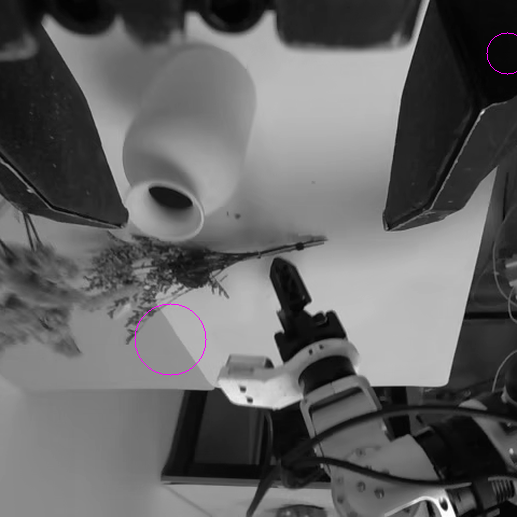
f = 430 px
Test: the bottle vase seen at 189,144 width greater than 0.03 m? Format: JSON {"estimate": true}
